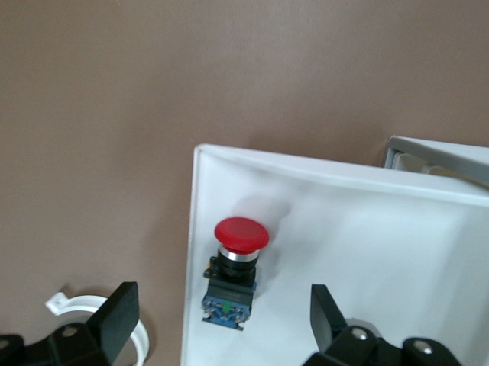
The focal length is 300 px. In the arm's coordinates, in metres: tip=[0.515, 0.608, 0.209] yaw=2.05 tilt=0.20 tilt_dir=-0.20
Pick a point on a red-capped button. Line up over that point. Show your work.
Red-capped button: pixel (241, 235)
Going straight down, the gripper lands at: (237, 256)
Gap right in the picture ≈ 0.003 m
Gap up in the picture ≈ 0.012 m
Picture right, in the arm's axes = (cos(yaw), sin(yaw)) = (cos(2.05), sin(2.05)) = (-0.461, 0.887)
Picture up, in the arm's axes = (-sin(yaw), cos(yaw)) = (-0.887, -0.461)
Move = gap right * picture right + gap up * picture up = 0.003 * (-0.461, 0.887) + 0.012 * (-0.887, -0.461) = (-0.012, -0.003) m
Target = tip + move = (0.515, 0.608) + (-0.012, -0.003) = (0.503, 0.605) m
Distance to move = sqrt((-0.012)^2 + (-0.003)^2) = 0.012 m
Lined up to begin with (within 0.02 m)? 0.012 < 0.02, so yes
